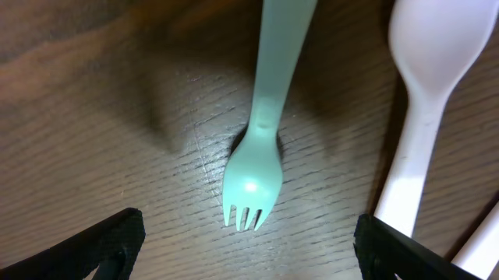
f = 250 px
How much further along its pointing direction must the tool tip go to reach the level of the white plastic utensil at (429, 93)?
[A] 2.4cm
[B] 3.4cm
[C] 7.1cm
[D] 4.9cm
A

Should the TCP slide left or right to align with the white plastic utensil at (429, 93)?
[A] left
[B] right
B

Check whether the pale green plastic fork at (257, 156) sits less than 1cm away from the jaw tips.
[A] Yes
[B] No
B

In the wrist-mounted camera's frame, is an up or a down shift needed to point at the white plastic utensil at (429, 93)?
[A] up
[B] down
A

